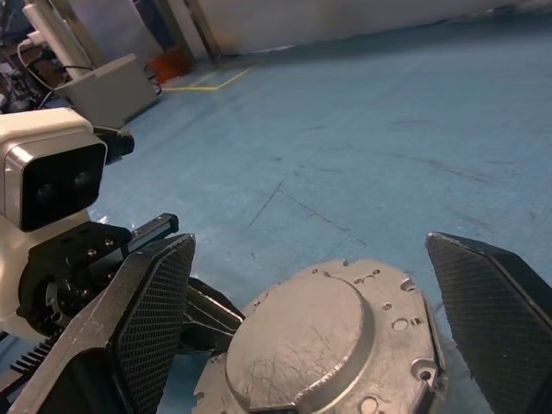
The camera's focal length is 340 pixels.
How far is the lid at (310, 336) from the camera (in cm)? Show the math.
True size ≈ 7.2 cm
Opposite edges: (233, 336), (437, 336)
Apparent size = 437 - 233 = 204 px
Depth = focal length * true size / apparent size = 340 * 7.2 / 204 = 12.0 cm
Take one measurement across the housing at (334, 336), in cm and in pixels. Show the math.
True size ≈ 7.2 cm
Opposite edges: (233, 336), (436, 336)
Apparent size = 436 - 233 = 203 px
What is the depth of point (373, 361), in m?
0.100
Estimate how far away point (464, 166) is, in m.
0.247
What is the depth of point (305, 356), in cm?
10.7
